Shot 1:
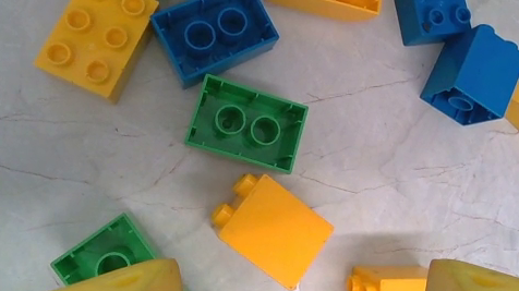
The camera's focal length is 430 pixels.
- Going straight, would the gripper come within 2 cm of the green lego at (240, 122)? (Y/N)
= N.
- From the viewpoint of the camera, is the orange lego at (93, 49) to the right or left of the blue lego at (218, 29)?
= left
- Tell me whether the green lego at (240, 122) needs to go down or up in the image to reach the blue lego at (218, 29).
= up
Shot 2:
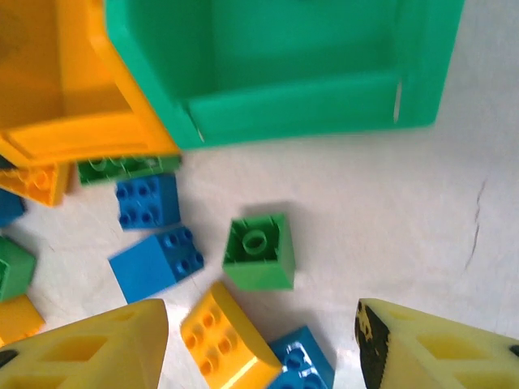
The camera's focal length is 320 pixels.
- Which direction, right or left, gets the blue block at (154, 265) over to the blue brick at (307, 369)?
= right
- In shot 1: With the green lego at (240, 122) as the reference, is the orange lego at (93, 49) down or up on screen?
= up
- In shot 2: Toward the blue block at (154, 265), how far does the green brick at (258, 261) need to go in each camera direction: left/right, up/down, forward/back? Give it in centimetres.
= left 5.8; down 0.4; forward 1.0
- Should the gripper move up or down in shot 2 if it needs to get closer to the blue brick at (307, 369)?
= down
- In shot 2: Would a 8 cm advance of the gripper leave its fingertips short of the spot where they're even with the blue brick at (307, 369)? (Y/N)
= N.
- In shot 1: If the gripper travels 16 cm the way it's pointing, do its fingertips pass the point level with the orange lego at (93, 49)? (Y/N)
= Y.
